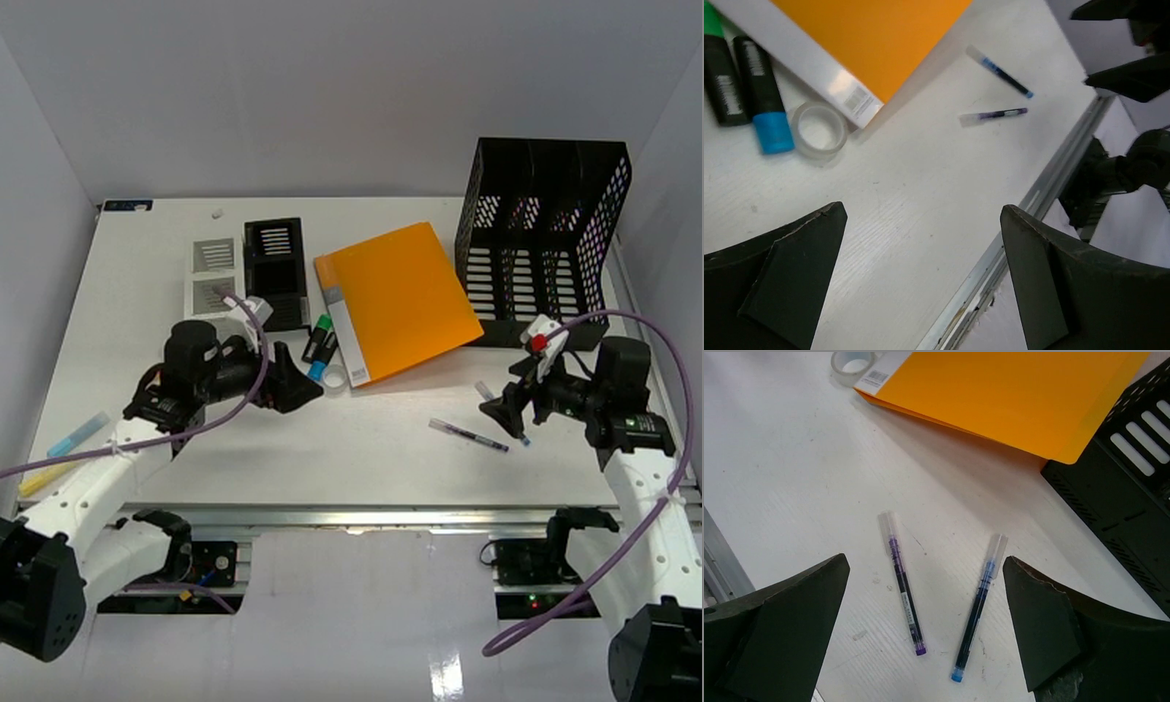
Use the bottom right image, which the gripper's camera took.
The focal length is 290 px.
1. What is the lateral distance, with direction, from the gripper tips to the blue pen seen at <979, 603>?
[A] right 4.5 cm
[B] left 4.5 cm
A
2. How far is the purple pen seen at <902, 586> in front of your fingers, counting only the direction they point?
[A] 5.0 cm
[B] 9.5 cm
A
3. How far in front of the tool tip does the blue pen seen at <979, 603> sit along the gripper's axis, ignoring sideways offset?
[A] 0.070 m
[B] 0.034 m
B
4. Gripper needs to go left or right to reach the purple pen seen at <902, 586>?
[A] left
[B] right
A
